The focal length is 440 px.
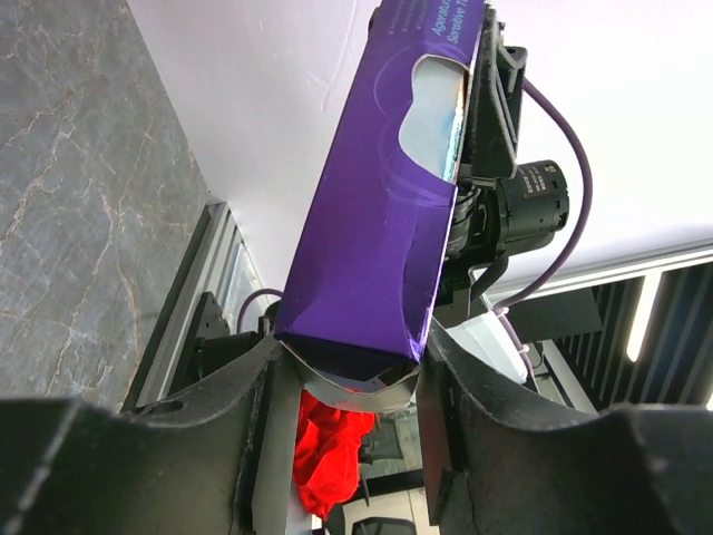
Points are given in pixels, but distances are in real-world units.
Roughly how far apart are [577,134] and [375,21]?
0.608 metres

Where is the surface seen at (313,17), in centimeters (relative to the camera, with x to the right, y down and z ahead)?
(-6.1, -31.2, 53.7)

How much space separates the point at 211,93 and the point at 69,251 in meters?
0.343

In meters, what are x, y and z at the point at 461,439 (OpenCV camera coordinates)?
(0.020, 0.035, 0.090)

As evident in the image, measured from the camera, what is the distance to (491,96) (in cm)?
18.6

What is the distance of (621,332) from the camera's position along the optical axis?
12.025 ft

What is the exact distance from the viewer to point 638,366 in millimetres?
3447

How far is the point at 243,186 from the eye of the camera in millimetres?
660

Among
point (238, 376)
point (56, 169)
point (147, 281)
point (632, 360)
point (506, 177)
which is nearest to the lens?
point (238, 376)

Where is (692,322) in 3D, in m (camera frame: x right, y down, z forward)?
(2.079, 0.335, 2.727)

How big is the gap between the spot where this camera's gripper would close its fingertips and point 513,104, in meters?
0.169

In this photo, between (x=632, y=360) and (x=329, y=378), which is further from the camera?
(x=632, y=360)

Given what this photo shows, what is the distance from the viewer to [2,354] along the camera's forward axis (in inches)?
9.30

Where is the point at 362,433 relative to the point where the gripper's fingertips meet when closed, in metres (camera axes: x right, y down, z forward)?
(0.001, 0.290, 0.674)

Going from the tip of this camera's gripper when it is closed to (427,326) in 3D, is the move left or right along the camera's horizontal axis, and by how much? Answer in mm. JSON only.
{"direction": "right", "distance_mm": 18}

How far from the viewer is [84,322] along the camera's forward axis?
30.6 centimetres

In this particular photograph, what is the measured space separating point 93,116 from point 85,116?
12 mm

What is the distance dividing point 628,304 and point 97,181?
12.918 ft

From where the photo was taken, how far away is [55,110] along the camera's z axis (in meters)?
0.322

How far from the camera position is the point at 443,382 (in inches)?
4.05

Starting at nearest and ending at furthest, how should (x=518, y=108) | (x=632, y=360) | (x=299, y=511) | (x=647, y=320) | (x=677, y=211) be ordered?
(x=518, y=108) < (x=299, y=511) < (x=677, y=211) < (x=647, y=320) < (x=632, y=360)

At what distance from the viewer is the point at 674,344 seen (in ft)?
9.650

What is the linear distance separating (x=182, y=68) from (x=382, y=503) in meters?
4.101

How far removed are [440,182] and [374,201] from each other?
2.1 centimetres

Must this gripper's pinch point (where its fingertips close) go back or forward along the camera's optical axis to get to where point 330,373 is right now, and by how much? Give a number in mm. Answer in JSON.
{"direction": "back", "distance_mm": 30}

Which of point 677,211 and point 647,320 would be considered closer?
point 677,211

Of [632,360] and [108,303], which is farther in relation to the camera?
[632,360]
